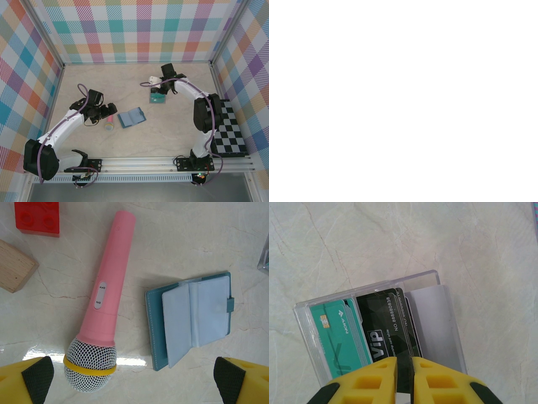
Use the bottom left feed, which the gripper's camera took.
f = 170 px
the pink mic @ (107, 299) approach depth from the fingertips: 3.0 inches
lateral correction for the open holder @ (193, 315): Right by 3.3 inches
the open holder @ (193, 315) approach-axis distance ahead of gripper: 5.1 inches
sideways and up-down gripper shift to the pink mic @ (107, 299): Left by 0.9 inches, up by 0.3 inches
